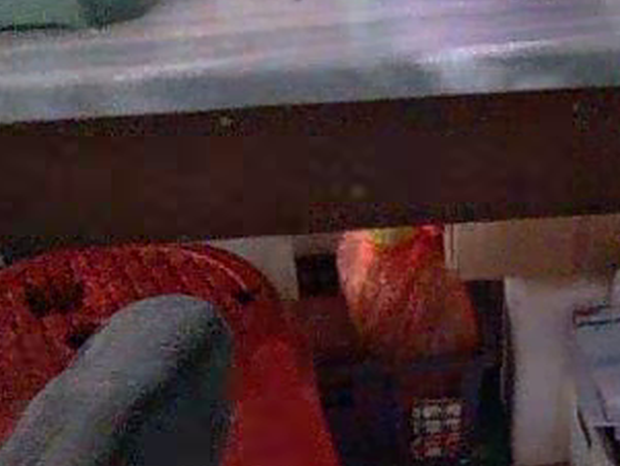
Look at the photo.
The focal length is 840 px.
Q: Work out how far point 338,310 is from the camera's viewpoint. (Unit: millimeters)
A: 1032 mm.
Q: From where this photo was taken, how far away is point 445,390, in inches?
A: 41.0 in.
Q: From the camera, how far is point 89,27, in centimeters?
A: 41.3 cm.
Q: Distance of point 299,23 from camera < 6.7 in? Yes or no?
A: No.
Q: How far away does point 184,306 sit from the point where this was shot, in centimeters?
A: 9.7 cm.
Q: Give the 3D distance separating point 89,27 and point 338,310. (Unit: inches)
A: 26.1 in.
